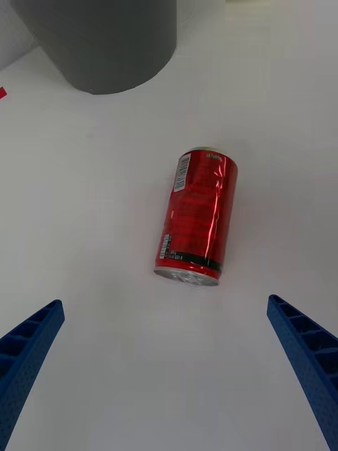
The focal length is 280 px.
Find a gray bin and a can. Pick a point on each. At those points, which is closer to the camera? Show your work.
Gray bin: pixel (105, 42), depth ≈ 26.8 cm
Can: pixel (196, 215), depth ≈ 20.5 cm
Comparison: 20.5 < 26.8
Answer: can
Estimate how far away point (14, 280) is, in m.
0.265
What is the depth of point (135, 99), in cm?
32.0
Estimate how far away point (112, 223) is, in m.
0.270
